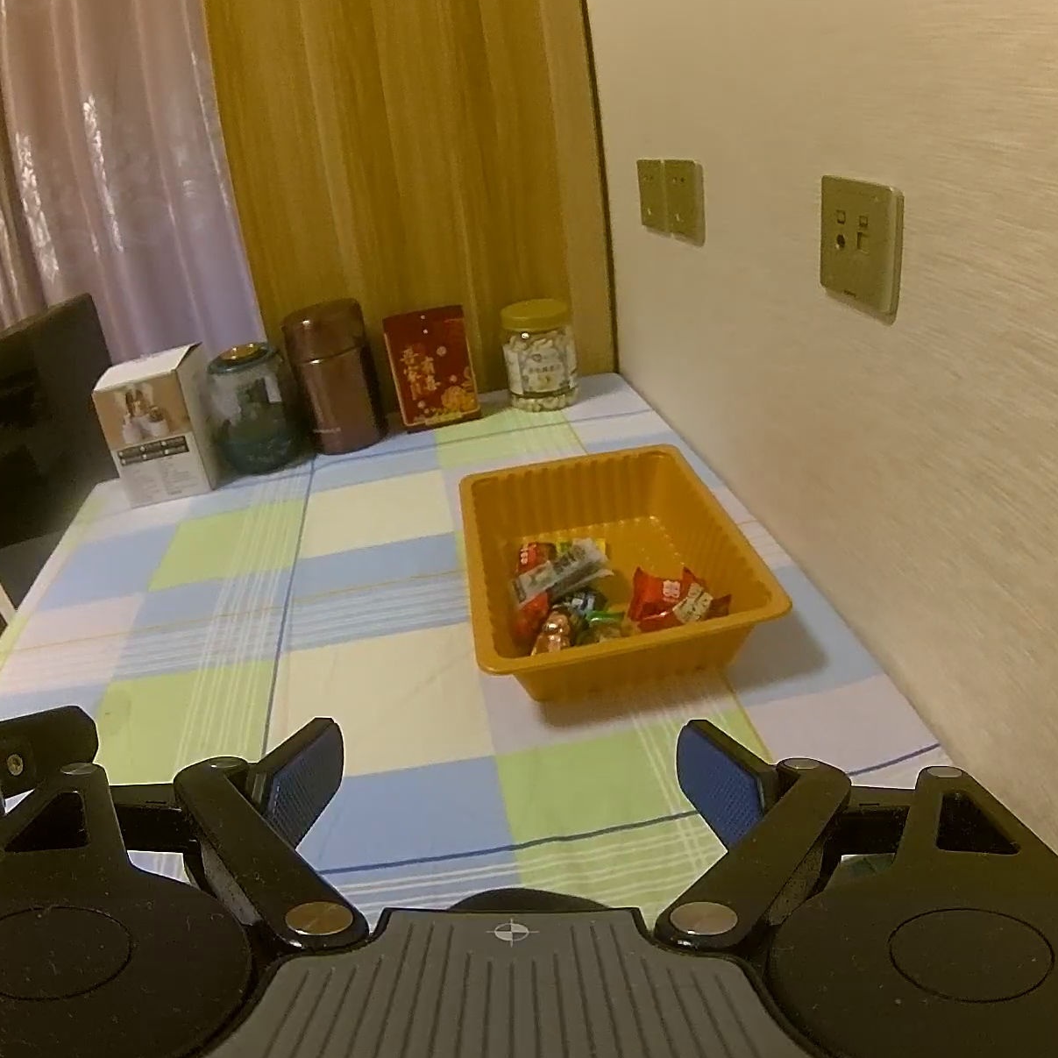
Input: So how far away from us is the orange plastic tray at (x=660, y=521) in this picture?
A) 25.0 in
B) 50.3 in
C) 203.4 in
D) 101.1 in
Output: A) 25.0 in
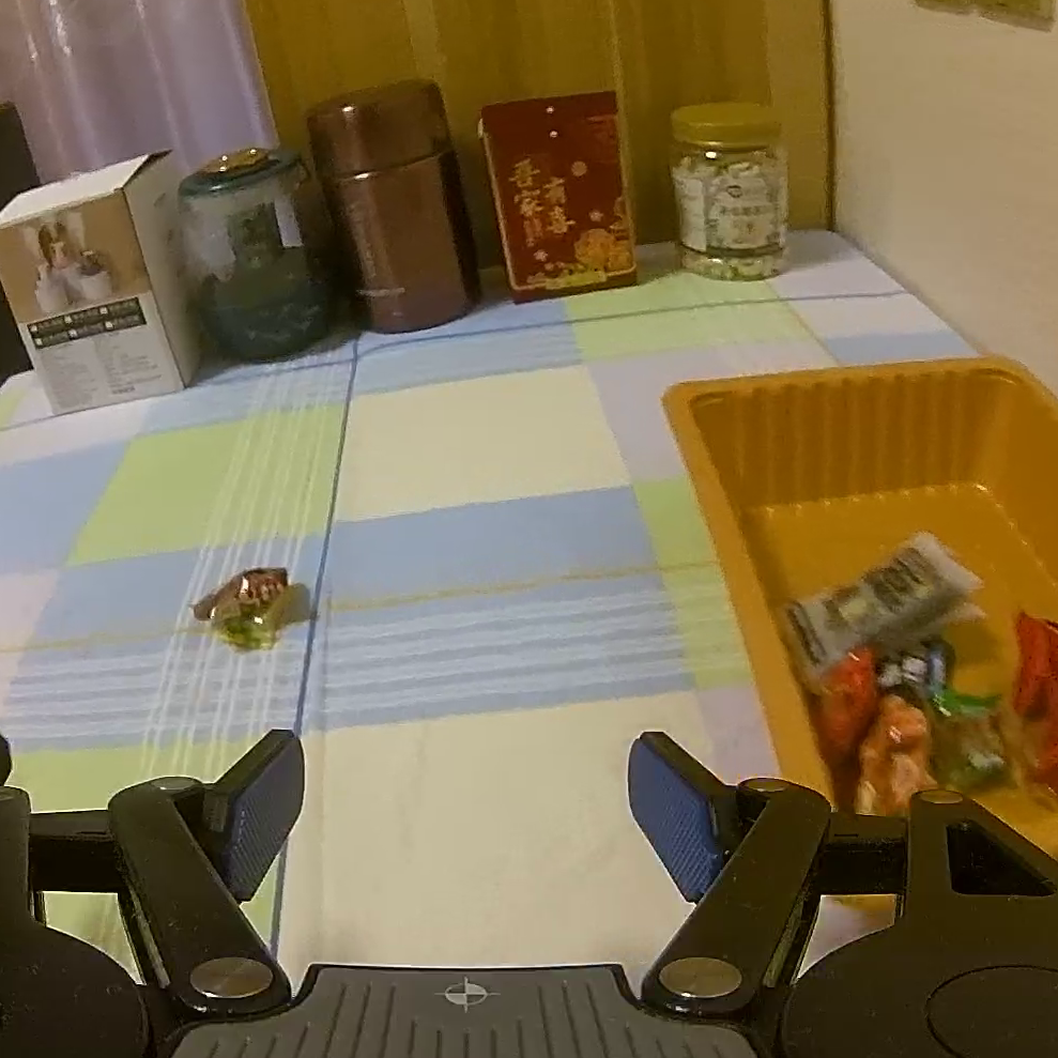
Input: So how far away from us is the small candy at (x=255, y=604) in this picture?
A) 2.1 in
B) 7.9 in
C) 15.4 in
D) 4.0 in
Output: C) 15.4 in
